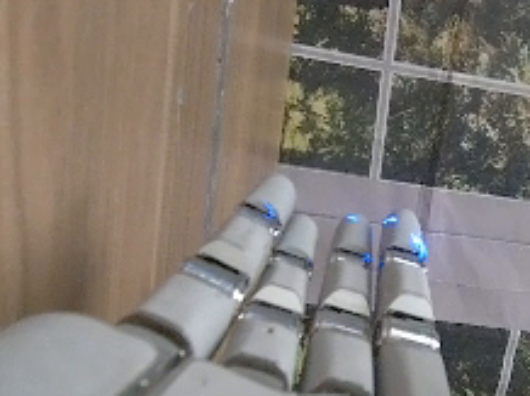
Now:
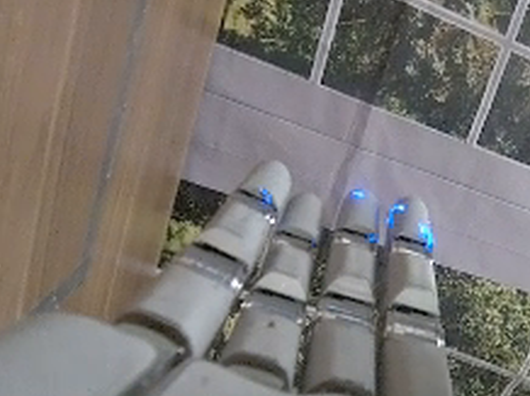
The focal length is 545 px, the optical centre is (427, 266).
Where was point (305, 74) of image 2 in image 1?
[364, 172]
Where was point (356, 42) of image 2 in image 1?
[408, 131]
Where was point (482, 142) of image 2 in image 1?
out of view
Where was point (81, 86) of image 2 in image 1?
[172, 242]
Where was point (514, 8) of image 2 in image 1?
out of view
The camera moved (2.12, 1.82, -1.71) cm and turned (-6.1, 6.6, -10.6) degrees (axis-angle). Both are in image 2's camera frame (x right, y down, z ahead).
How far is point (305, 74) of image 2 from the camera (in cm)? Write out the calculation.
Match in image 1: (364, 172)
Lens distortion: small, but non-square pixels can throw off triangulation
Depth ≈ 61.7 cm
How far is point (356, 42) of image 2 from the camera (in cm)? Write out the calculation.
Match in image 1: (408, 131)
Lens distortion: small, but non-square pixels can throw off triangulation
Depth ≈ 61.2 cm
